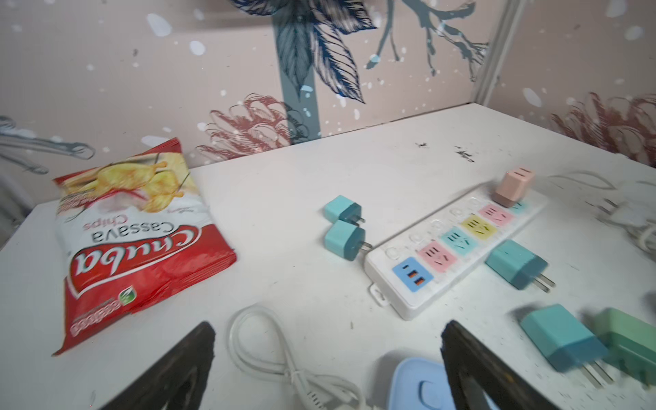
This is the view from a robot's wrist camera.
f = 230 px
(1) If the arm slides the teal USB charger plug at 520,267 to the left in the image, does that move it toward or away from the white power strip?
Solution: toward
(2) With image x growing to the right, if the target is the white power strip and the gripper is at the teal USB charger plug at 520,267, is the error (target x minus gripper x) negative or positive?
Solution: negative
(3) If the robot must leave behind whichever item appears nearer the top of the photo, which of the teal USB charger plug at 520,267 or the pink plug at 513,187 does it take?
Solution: the teal USB charger plug
